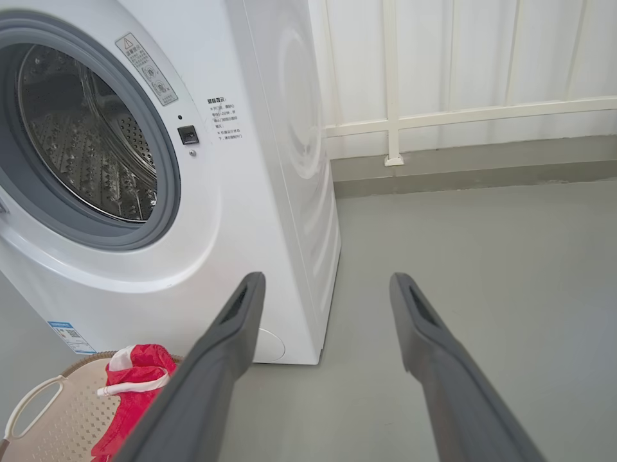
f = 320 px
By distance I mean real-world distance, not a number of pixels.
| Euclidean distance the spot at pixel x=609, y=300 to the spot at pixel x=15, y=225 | 115.7 centimeters |
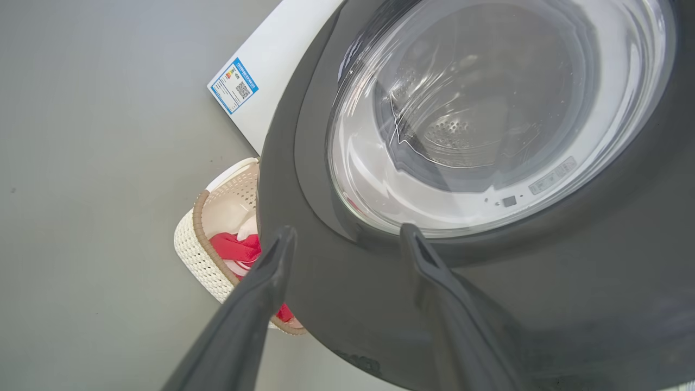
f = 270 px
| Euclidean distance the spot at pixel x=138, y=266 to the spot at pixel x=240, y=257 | 15.6 centimeters |
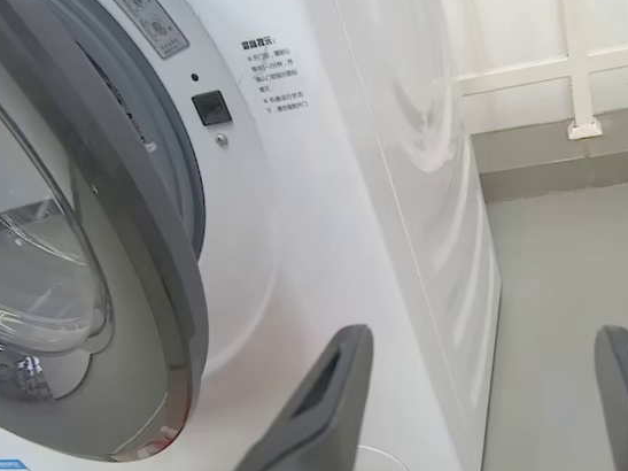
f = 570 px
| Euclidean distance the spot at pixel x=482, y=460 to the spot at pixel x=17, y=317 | 49.0 centimeters |
